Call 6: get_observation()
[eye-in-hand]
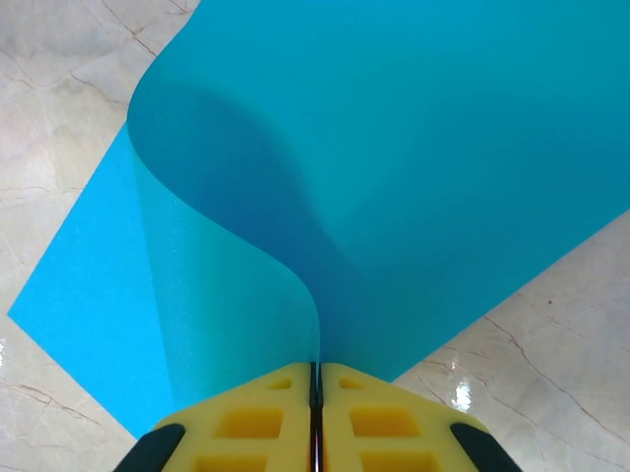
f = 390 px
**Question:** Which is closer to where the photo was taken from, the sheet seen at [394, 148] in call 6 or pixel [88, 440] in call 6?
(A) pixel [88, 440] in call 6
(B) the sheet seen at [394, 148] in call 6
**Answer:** (B)

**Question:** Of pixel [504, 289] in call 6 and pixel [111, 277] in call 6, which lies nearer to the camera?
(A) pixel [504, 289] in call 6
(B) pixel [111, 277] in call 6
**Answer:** (A)

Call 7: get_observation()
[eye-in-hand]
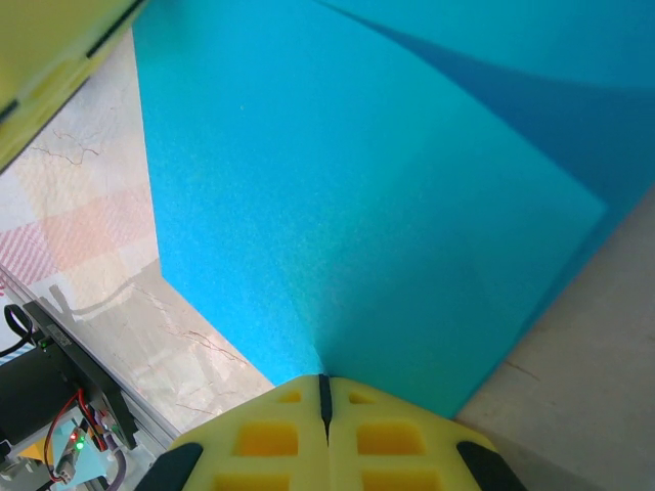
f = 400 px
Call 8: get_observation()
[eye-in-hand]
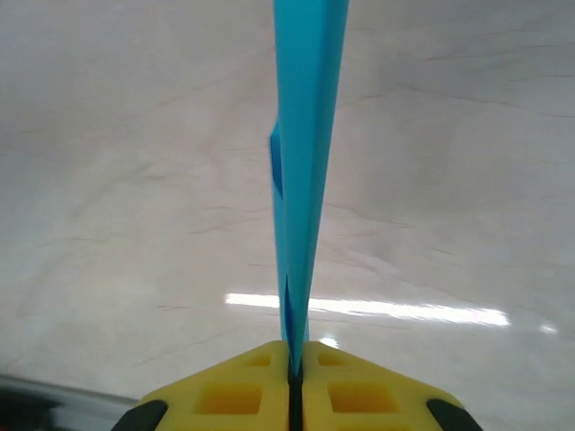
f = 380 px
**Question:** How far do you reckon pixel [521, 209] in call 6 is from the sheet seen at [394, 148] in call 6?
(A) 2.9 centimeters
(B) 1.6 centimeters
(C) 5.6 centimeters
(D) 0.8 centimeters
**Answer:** (A)

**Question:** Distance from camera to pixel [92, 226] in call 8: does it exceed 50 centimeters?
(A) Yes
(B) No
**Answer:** (B)

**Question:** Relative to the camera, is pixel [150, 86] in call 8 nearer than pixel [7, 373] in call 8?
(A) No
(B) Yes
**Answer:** (B)

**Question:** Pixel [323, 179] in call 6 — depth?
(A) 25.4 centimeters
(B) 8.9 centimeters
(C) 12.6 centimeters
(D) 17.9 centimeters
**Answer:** (B)

